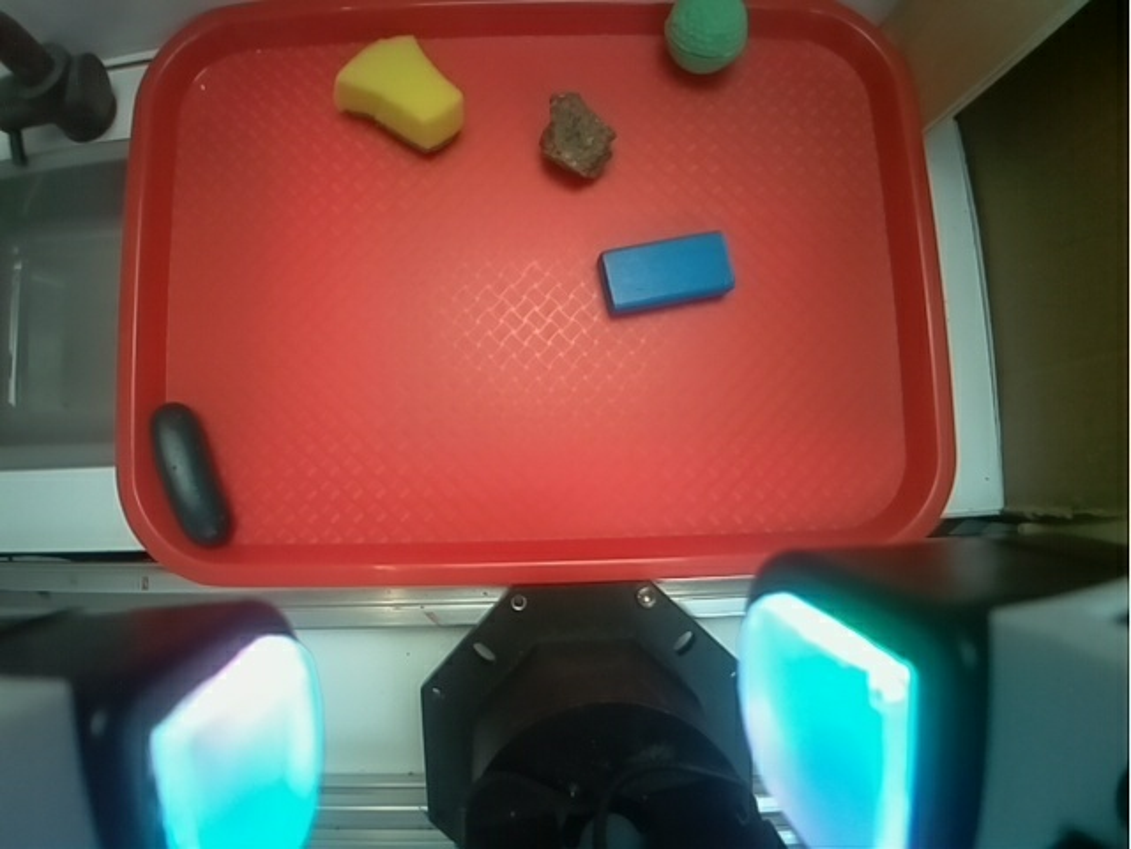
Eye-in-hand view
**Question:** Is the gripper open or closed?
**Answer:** It is open.

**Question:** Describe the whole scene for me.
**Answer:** A red tray with a textured surface holds a handful of small objects, including a yellow piece, a brown lump, a blue item, a green item and a dark elongated item. Part of a gripper with glowing cyan lights shows at the bottom of the view. A grey basin-like area is on the left and brown material is on the right.

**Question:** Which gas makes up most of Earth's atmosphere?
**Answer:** Nitrogen.

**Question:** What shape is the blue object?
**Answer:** It is a rectangular block.

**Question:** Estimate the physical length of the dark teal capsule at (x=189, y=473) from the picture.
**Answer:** Roughly 7.1cm.

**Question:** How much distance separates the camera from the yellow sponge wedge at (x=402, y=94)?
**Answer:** Roughly 28.0cm.

